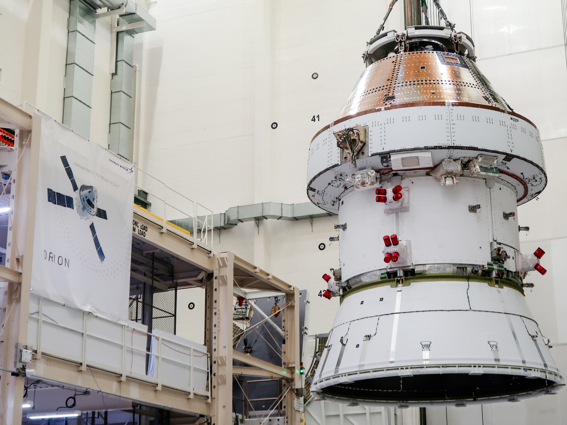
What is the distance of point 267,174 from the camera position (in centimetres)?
2792

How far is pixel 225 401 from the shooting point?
64.6 ft

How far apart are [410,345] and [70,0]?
20.7m

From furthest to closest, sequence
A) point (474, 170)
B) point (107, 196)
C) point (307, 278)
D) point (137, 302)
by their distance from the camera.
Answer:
point (307, 278) > point (137, 302) > point (107, 196) > point (474, 170)

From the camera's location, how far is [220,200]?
28.6 meters

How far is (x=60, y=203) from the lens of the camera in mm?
16061

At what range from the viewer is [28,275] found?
14.6 m

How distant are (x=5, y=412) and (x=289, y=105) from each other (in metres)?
17.2

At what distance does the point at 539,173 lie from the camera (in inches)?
562

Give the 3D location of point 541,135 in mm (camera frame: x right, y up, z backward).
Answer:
(8360, 2514, -25637)

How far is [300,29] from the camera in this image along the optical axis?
1155 inches

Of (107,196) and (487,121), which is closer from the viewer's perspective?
(487,121)

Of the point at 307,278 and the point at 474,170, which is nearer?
the point at 474,170

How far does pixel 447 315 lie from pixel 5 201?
31.3 feet

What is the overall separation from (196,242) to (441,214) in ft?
26.7

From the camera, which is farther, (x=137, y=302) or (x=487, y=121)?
(x=137, y=302)

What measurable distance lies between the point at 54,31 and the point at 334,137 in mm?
16510

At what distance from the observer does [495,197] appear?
45.7ft

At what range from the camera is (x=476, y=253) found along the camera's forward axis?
1331 cm

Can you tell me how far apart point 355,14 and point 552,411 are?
590 inches

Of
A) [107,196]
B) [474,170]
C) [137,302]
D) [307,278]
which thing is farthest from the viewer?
[307,278]

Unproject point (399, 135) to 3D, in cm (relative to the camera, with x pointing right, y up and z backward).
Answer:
(194, 129, -1328)

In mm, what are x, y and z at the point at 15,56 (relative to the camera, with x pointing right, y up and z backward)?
(-8472, 4945, -25839)
